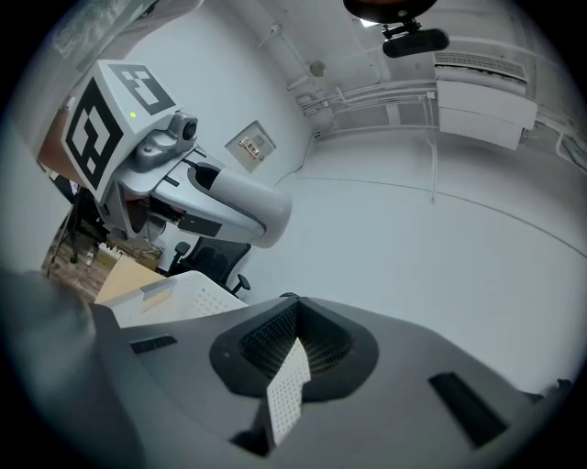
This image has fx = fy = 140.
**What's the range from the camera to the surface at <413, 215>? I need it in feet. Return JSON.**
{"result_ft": 2.5}

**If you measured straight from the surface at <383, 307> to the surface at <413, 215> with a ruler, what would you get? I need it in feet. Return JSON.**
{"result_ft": 2.0}

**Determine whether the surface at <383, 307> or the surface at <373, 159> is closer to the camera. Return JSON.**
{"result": "surface at <383, 307>"}

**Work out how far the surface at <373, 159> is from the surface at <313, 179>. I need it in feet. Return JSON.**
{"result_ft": 2.3}

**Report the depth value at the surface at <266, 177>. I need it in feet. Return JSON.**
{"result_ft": 5.4}

